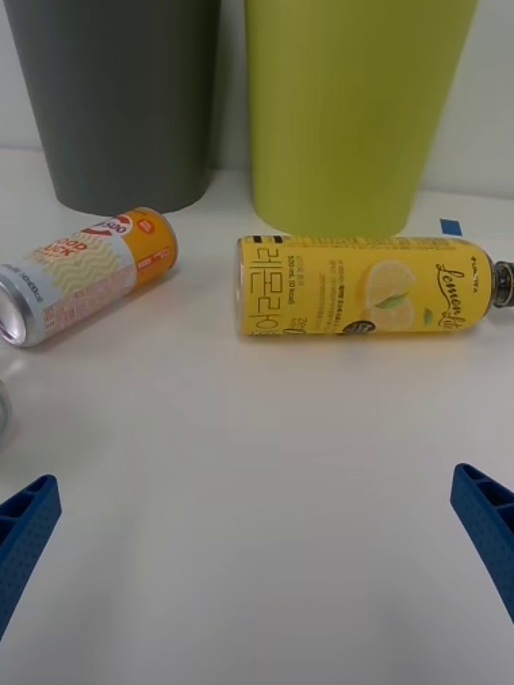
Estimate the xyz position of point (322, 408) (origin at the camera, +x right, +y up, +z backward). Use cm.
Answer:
(3.8, -3.8, -30.7)

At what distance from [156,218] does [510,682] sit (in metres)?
0.334

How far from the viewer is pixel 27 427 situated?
282mm

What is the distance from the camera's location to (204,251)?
0.461m

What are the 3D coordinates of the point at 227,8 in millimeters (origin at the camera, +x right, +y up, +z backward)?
(-29, 330, -514)

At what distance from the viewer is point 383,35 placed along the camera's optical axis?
37.5 cm

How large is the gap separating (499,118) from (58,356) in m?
0.515

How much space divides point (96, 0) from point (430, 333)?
0.348 meters

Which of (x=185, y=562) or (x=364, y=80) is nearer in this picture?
(x=185, y=562)

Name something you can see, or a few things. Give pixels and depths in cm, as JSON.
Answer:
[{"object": "yellow-label bottle", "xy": [361, 284], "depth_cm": 32.7}]

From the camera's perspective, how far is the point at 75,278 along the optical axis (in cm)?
32.9

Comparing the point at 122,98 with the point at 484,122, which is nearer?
the point at 122,98

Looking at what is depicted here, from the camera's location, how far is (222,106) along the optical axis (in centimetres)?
58.5

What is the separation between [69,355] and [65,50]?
0.257 metres

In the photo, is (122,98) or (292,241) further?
(122,98)

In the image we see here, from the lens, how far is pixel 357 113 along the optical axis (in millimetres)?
413

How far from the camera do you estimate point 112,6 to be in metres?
0.392

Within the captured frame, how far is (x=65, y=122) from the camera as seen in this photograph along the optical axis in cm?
45.7
